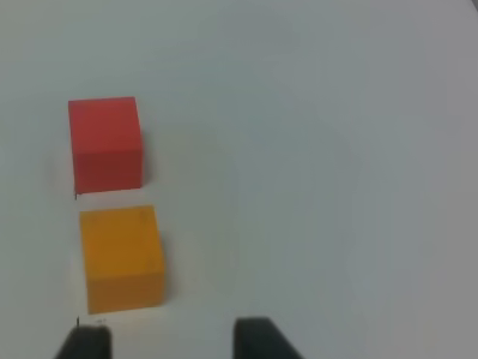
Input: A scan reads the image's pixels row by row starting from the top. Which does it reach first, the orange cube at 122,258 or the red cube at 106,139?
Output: the red cube
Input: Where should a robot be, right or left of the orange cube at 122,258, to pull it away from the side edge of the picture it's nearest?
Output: right
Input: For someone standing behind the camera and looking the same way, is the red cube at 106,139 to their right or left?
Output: left
